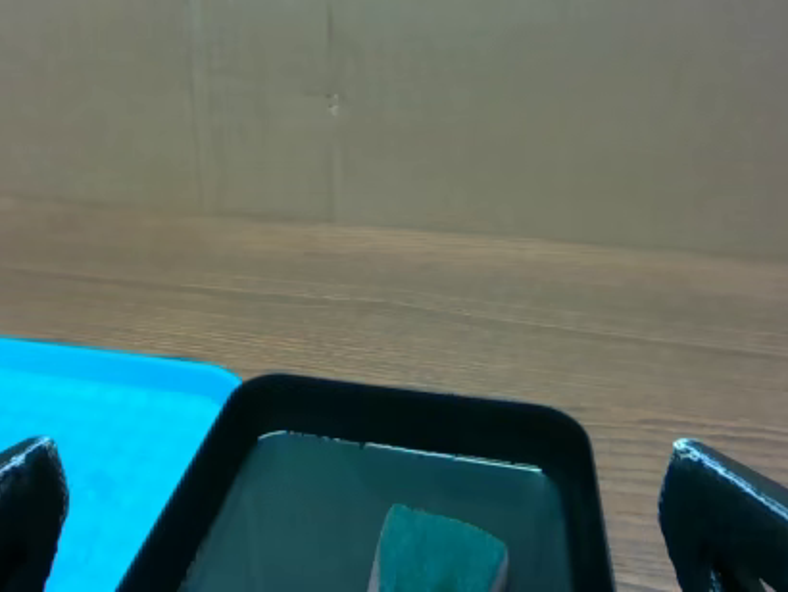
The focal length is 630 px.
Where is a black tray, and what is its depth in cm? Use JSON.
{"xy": [323, 450], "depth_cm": 35.1}
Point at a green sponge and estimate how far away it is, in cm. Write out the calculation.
Position in the image: (439, 554)
Opposite edges: (377, 548), (504, 548)
Apparent size = 504 - 377 = 127 px
Physical size ~ 5.4 cm
Distance from the camera = focal length * physical size / apparent size = 630 * 5.4 / 127 = 26.8 cm
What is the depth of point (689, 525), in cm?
8.7
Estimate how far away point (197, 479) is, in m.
0.296
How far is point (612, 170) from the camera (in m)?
0.579
